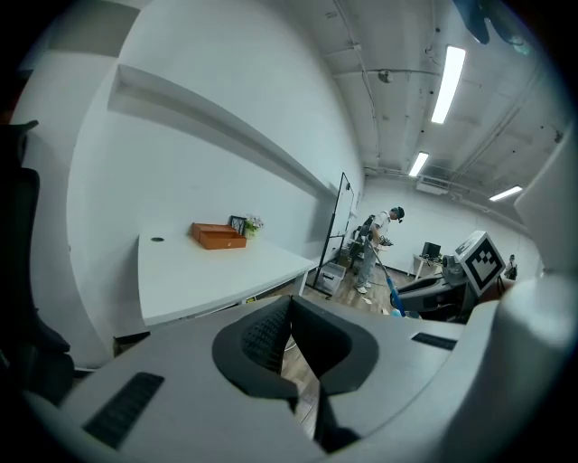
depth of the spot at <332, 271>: 7.6 feet.
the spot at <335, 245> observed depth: 12.2 feet.
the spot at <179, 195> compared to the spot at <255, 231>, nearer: The spot at <179, 195>.
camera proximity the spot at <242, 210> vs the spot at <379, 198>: The spot at <242, 210>.
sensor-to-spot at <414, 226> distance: 13.1 feet.
